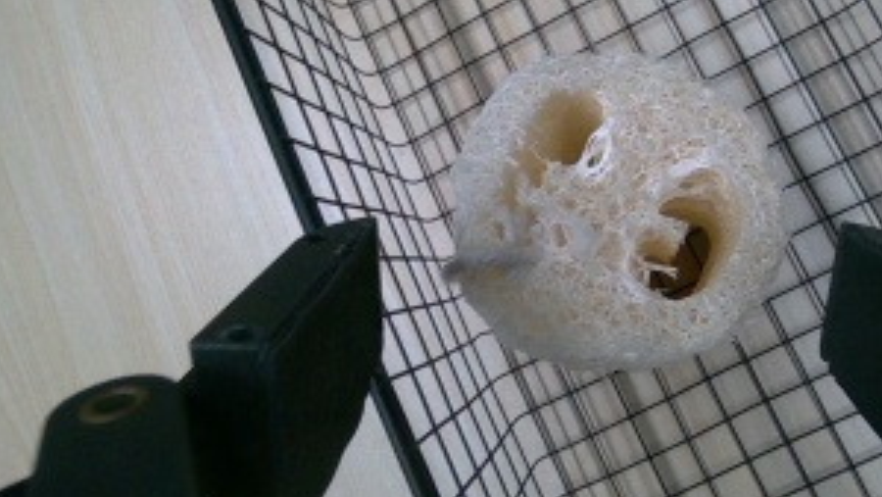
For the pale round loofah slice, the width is 57 millimetres.
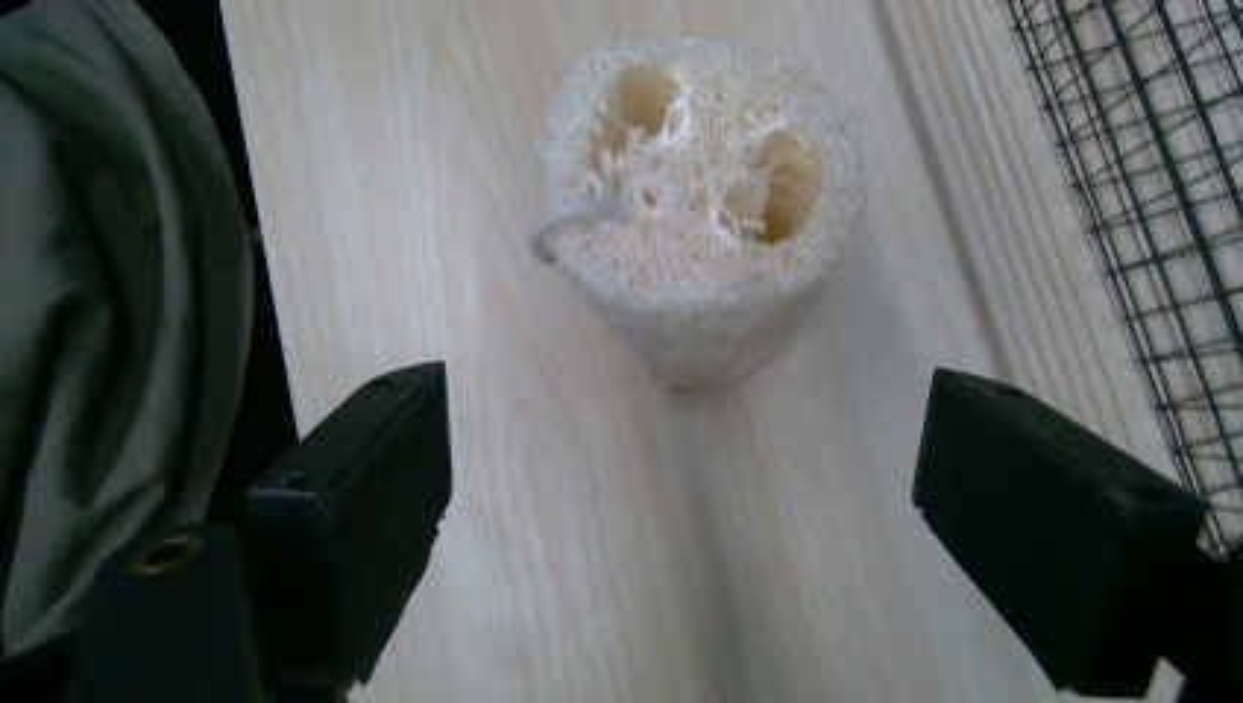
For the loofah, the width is 59 millimetres.
